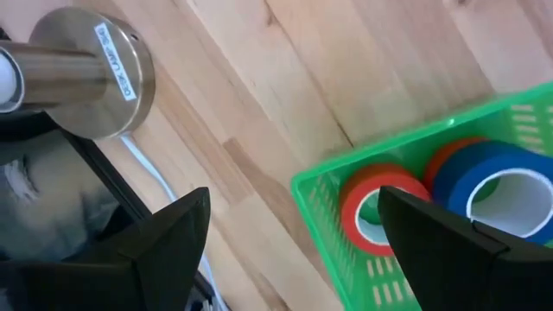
finger-to-metal post at column 86, row 60 gap: 189 millimetres
the blue roll at column 496, row 187 offset from the gripper tips along pointing direction: 74 millimetres
lateral gap from the fingertips to the blue roll at column 496, row 187: 139 millimetres right
